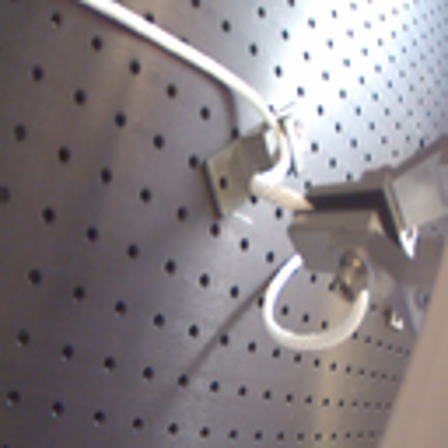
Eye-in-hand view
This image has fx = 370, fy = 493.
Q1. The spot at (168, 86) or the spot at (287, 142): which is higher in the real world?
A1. spot at (287, 142)

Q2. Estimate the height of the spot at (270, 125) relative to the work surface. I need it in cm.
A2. 1.8

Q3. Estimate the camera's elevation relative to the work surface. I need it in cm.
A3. 19.4

